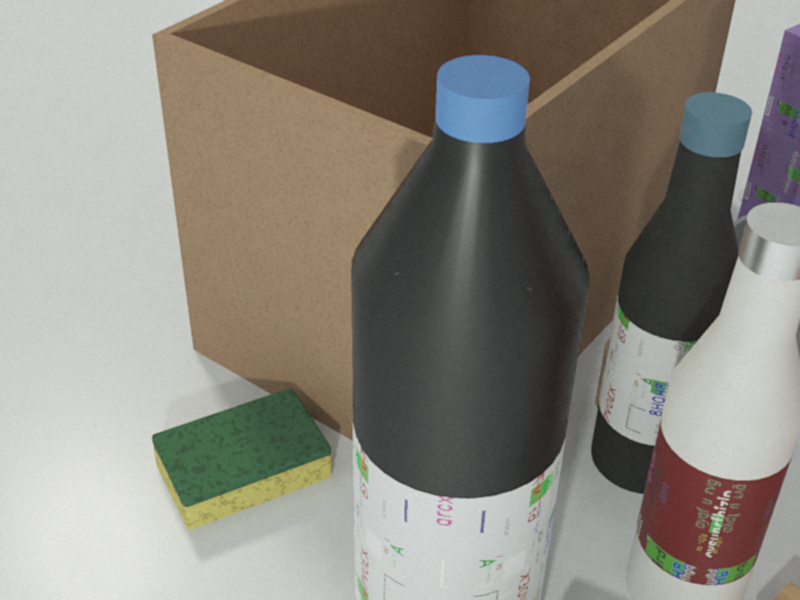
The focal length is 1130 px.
Question: How wide is the sponge at (241, 457), so I know how far to open the claw, in millimeters? Reply in plain English.
Answer: The physical width of the sponge at (241, 457) comes out to 59 millimeters.

Question: How long is the sponge at (241, 457), measured along its longest visible side, in millimeters? Reply in plain English.
Answer: The longest side of the sponge at (241, 457) is approximately 89 millimeters.

